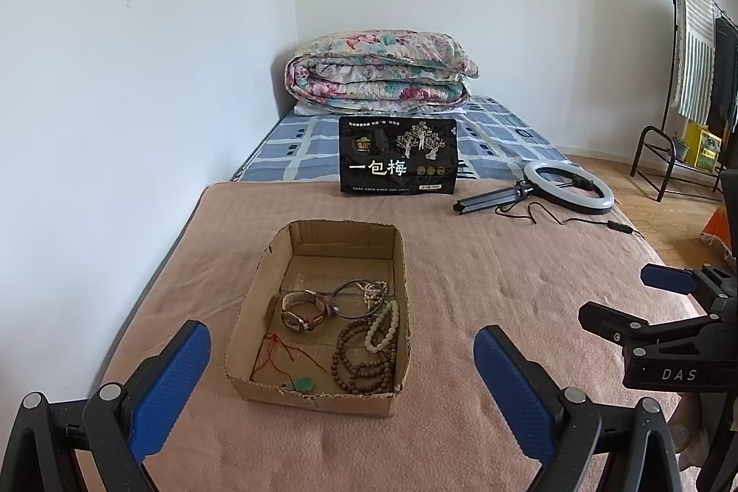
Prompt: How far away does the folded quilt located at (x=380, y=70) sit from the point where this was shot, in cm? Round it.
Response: 109 centimeters.

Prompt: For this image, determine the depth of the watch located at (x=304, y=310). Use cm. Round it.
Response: 40 centimeters.

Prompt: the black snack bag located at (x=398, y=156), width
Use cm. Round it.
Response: 15 centimeters.

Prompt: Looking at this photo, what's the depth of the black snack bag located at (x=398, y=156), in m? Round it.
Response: 0.60 meters.

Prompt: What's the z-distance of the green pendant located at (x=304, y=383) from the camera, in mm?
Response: 312 millimeters.

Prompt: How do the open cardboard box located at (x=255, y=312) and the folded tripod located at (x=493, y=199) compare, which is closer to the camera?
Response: The open cardboard box.

